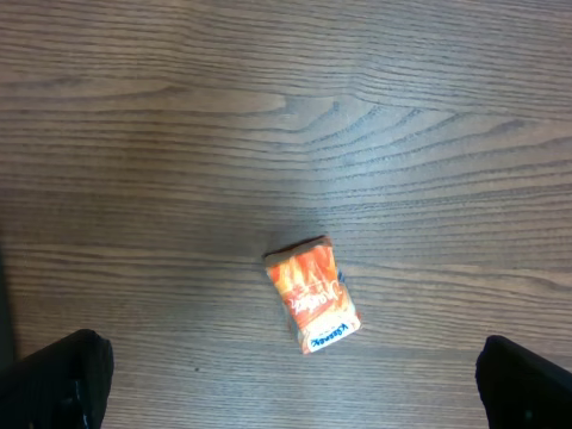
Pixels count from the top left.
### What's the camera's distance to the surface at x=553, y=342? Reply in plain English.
It's 12.9 inches away.

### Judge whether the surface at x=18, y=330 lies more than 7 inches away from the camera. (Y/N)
Y.

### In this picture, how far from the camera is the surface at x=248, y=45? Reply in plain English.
I'd say 11.1 inches.

